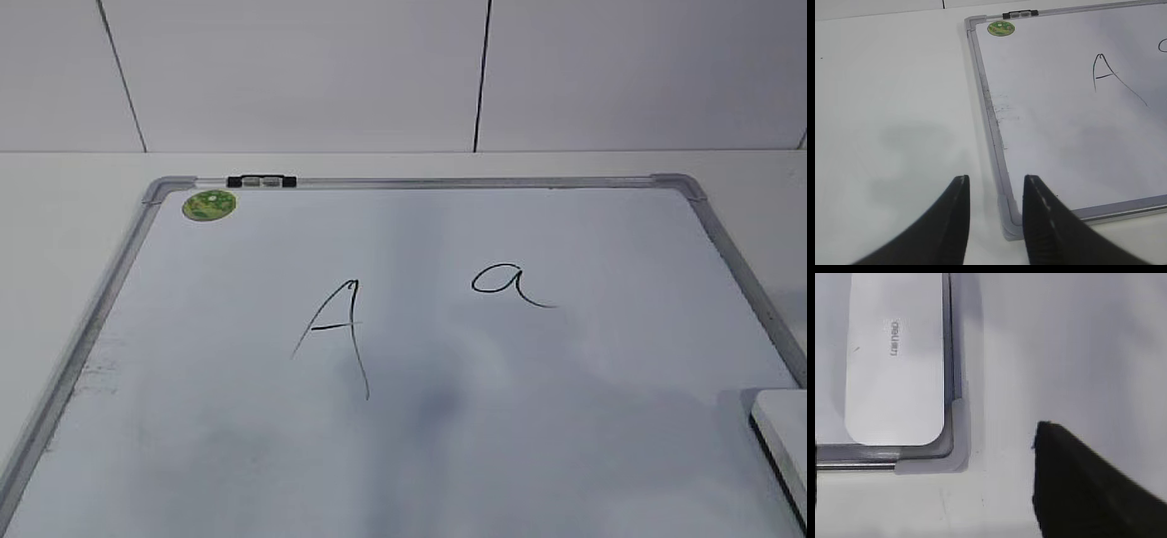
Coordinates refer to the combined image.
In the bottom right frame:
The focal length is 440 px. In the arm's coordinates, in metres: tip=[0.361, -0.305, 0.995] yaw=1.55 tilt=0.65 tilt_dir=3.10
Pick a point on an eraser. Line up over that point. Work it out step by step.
Eraser: at (896, 347)
Going straight down, the gripper lands at: (913, 458)
Error right in the image ≈ -0.010 m
Error up in the image ≈ 0.071 m
Image right, in the arm's axes = (cos(yaw), sin(yaw)) = (cos(1.55), sin(1.55)) = (0.021, 1.000)
Image up, in the arm's axes = (-sin(yaw), cos(yaw)) = (-1.000, 0.021)
Move = error right × image right + error up × image up = -0.010 × (0.021, 1.000) + 0.071 × (-1.000, 0.021) = (-0.071, -0.009) m
Target = tip + move = (0.361, -0.305) + (-0.071, -0.009) = (0.290, -0.314) m
Distance to move = √((-0.071)² + (-0.009)²) = 0.072 m
Lined up before the move (within 0.02 m)? 0.072 ≥ 0.02, so no
